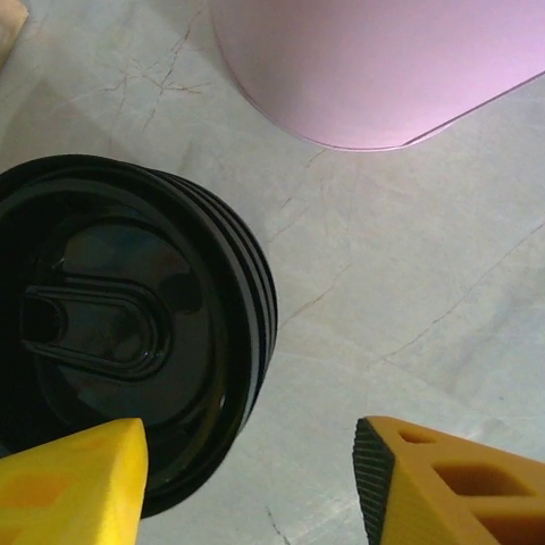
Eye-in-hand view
[request] what sideways move puts the gripper in line with the pink tumbler at (386, 57)? (Unit: cm) Reply in plain English.
[reply] Around 2.3 centimetres right.
[request] gripper pushed 3 centimetres where it points... still short of the pink tumbler at (386, 57)? (Y/N)
[reply] N
